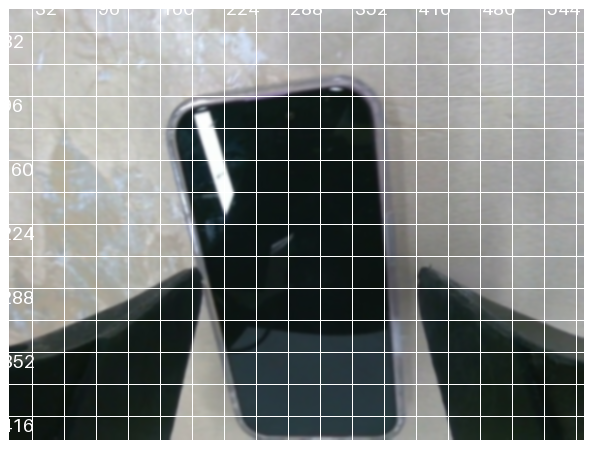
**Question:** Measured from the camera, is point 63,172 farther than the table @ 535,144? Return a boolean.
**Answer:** true

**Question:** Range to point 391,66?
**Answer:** around 13.0 centimetres

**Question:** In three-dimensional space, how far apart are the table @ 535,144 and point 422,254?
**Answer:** around 5.5 centimetres

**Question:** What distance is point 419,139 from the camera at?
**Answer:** around 13.6 centimetres

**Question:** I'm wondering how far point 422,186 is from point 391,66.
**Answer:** around 4.3 centimetres

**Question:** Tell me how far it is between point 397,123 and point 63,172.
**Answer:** around 13.4 centimetres

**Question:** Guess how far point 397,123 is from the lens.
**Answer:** around 13.5 centimetres

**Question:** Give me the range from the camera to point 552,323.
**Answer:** around 14.9 centimetres

